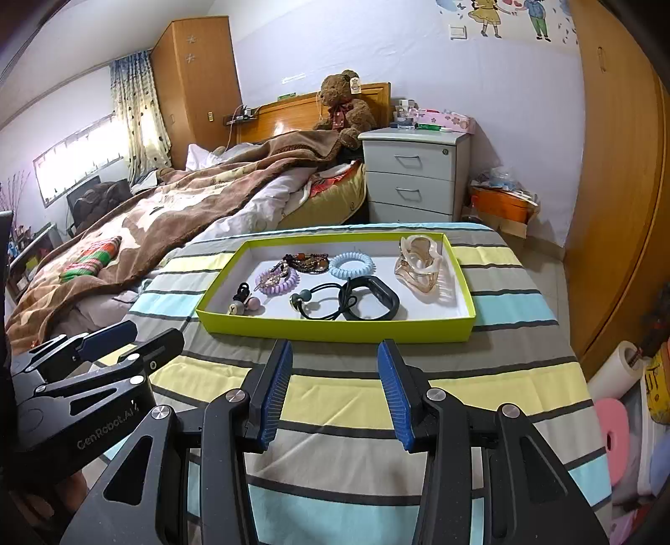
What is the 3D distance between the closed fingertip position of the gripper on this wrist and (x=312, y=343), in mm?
115

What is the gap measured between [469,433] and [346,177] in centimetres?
108.4

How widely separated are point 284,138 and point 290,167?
346 mm

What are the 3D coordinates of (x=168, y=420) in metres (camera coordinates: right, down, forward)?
(-0.052, 0.044, 0.060)

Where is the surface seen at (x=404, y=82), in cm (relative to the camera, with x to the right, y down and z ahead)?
(39.0, -108.7, 105.8)

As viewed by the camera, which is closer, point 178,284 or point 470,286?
point 470,286

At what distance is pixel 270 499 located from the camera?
0.128 metres

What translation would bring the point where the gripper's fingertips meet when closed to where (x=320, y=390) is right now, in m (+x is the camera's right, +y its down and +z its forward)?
(-0.012, 0.053, 0.070)

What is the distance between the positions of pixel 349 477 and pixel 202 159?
2.154m

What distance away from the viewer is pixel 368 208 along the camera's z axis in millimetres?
1143

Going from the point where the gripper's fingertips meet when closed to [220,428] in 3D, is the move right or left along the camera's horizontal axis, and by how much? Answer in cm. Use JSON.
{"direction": "left", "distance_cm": 3.4}

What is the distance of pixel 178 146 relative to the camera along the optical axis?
189.6cm

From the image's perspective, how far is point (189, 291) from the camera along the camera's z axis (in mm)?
336

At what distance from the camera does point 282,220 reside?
0.828m

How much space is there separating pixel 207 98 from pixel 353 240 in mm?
2236

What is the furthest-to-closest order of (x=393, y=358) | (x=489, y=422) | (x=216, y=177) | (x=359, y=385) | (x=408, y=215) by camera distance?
(x=216, y=177) → (x=408, y=215) → (x=359, y=385) → (x=393, y=358) → (x=489, y=422)

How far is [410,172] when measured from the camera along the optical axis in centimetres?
91.3

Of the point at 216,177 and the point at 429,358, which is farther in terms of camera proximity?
the point at 216,177

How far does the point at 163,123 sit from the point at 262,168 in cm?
195.4

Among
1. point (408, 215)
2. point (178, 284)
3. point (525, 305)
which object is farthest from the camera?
point (408, 215)

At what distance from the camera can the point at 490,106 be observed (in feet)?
2.849

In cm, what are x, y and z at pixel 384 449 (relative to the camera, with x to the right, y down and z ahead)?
(3.6, 11.9, 15.2)

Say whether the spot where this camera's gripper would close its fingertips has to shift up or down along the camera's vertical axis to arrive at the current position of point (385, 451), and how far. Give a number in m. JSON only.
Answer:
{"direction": "down", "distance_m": 0.083}

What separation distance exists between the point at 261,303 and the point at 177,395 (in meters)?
0.142

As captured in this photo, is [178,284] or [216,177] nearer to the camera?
[178,284]

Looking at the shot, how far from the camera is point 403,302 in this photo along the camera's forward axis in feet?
0.870

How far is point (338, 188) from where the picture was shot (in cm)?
99.4
